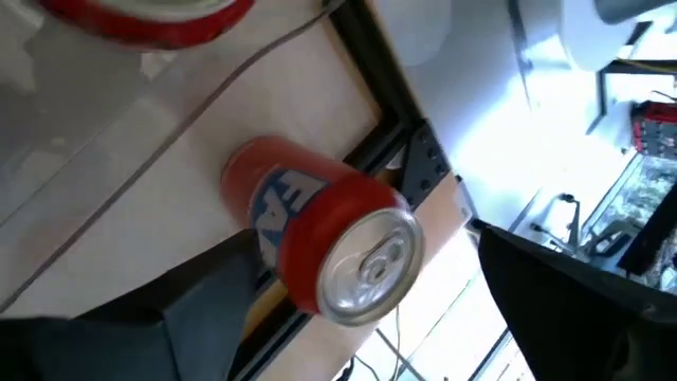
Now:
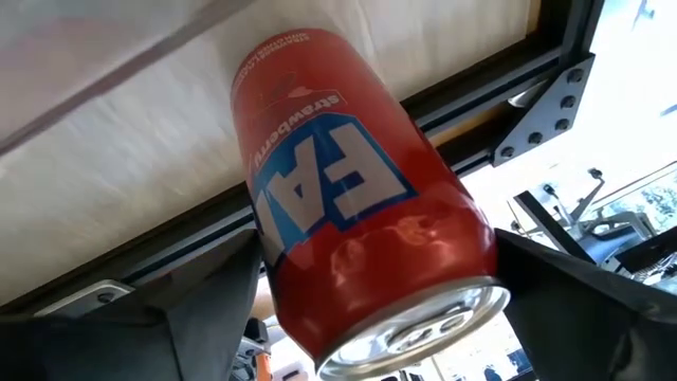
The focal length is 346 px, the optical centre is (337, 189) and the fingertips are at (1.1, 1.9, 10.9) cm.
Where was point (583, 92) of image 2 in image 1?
[437, 143]
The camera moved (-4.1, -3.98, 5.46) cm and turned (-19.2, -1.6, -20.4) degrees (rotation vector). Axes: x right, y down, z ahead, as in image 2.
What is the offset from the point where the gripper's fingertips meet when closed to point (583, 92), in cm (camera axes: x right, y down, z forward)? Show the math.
Match in image 1: (437, 143)
Lens distortion: small
Corrected for the turn = (437, 143) rotated by (19.2, 1.6, 20.4) degrees = (489, 62)
Shift in x = 489 − 583 = -94 px
Pixels from centre = 489 − 337 = 152 px
Depth = (focal length × move right − pixels from centre × move ahead) / shift = (346 × (-4.1) − 152 × 5.46) / (-94) = (-1418.6 − 829.92) / (-94) = -2248.52 / (-94) = 23.9 cm
Right of the camera ≈ 17.2 cm
Down from the camera ≈ -6.8 cm
Offset = (right, down, depth) − fingertips = (17.2, -6.8, 23.9) − (1.1, 1.9, 10.9) = (16.1, -8.7, 13.0) cm
Is that point where the fingertips would close? no
